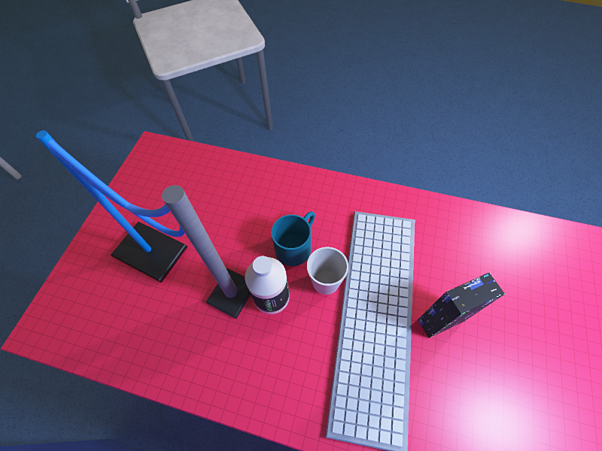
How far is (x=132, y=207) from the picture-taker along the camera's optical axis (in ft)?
1.741

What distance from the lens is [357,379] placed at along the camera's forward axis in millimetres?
615

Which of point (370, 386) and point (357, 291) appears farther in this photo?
point (357, 291)

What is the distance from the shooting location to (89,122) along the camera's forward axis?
182.7 cm

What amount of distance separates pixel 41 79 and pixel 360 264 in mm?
2213

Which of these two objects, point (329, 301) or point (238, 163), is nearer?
point (329, 301)

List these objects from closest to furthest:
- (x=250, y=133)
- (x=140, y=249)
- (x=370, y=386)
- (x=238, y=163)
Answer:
(x=370, y=386) < (x=140, y=249) < (x=238, y=163) < (x=250, y=133)

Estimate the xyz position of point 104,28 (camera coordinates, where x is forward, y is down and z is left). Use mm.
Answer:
(2214, -1215, 1215)

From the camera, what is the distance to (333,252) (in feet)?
2.193

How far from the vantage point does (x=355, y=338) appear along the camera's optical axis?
0.648 meters

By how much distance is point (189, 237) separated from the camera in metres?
0.470

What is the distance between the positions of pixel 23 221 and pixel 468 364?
1.769 m

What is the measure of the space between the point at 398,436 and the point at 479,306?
0.247 m

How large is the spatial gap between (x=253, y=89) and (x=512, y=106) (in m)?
1.333

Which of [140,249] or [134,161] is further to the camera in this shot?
[134,161]

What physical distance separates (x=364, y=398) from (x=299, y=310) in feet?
0.626

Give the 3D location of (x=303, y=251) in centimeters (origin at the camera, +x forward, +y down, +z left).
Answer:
(69.3, 5.0, -0.5)

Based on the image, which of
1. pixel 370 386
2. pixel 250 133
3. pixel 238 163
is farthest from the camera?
pixel 250 133

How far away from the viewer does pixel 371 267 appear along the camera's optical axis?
28.21 inches

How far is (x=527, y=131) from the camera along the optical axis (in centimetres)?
172.7

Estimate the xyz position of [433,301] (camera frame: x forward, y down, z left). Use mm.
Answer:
(695, 147, -258)

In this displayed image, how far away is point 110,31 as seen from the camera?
7.208 ft

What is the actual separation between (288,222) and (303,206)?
0.095 m
